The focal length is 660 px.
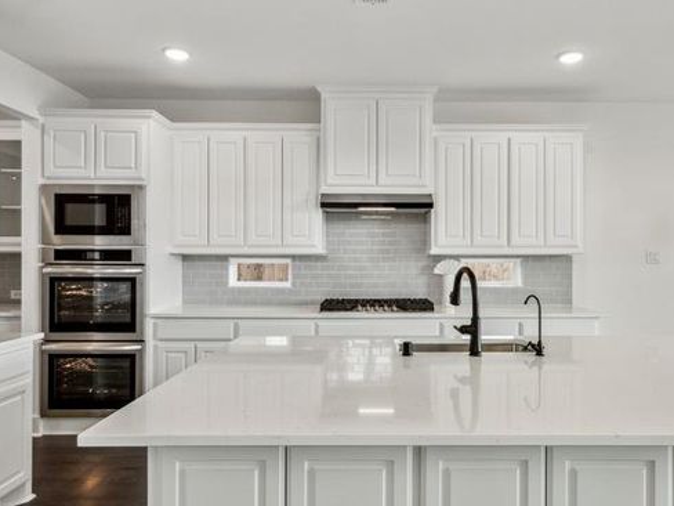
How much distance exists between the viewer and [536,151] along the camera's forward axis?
494 cm

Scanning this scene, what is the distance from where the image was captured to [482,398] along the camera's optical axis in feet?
6.24

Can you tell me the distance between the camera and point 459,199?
4.98 meters

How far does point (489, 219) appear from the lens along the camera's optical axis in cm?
497

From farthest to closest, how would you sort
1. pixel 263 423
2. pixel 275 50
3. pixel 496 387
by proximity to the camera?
pixel 275 50 > pixel 496 387 > pixel 263 423

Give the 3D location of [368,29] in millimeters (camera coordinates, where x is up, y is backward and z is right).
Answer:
(1230, -3637, 178)

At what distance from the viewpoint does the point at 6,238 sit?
17.3 ft

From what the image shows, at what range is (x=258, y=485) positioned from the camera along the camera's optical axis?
1758 millimetres

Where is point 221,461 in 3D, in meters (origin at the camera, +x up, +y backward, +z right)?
(-0.55, -1.76, -0.30)

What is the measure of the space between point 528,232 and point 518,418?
11.4ft

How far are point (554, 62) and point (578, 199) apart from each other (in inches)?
45.9

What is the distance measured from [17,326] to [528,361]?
4.12 meters

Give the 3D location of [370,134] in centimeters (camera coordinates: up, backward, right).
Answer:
(87, -485, 26)

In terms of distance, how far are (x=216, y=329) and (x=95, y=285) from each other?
0.89 meters

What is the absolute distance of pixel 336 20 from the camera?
11.5 ft

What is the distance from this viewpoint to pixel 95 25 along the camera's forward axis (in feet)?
12.1

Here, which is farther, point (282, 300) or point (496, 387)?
point (282, 300)

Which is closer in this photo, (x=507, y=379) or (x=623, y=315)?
(x=507, y=379)

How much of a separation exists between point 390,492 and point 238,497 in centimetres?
40

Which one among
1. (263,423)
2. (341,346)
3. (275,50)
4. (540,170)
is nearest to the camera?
(263,423)

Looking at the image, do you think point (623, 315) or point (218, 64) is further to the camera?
point (623, 315)

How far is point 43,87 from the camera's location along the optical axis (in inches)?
189

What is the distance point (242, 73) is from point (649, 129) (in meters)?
3.31
